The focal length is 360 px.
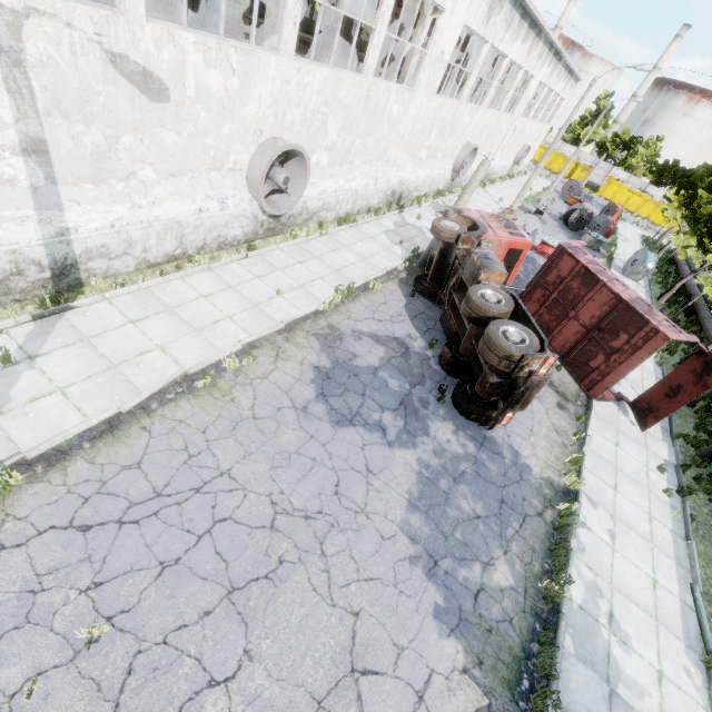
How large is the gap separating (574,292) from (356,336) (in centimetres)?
891

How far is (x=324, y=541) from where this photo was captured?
21.2 feet

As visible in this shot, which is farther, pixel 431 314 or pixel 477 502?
pixel 431 314

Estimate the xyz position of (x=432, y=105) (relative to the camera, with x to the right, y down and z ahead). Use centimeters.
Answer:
(363, -1196, 1697)

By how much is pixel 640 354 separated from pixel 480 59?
16754mm

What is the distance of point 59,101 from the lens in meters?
6.40

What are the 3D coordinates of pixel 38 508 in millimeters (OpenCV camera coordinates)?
(-4848, 2335, 5434)

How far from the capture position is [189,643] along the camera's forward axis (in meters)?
4.94

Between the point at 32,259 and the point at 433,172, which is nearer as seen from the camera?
the point at 32,259

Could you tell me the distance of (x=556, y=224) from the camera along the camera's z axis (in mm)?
30969

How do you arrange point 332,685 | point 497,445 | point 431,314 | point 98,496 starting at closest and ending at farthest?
point 332,685
point 98,496
point 497,445
point 431,314

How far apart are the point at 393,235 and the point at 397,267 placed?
3130 mm

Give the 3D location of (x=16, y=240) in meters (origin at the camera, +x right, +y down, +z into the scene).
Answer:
(-6.82, -2.31, 7.14)

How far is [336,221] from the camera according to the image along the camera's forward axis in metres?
16.3

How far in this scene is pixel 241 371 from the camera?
8.55m

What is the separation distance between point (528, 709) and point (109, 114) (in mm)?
13069

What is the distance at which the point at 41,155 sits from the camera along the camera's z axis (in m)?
6.65

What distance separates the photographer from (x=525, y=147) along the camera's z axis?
1426 inches

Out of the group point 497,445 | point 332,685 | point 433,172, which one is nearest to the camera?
point 332,685

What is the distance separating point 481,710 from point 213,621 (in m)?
4.33

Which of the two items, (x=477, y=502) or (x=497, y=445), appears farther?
(x=497, y=445)

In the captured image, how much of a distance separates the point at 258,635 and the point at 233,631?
378mm

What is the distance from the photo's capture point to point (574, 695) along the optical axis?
6016mm
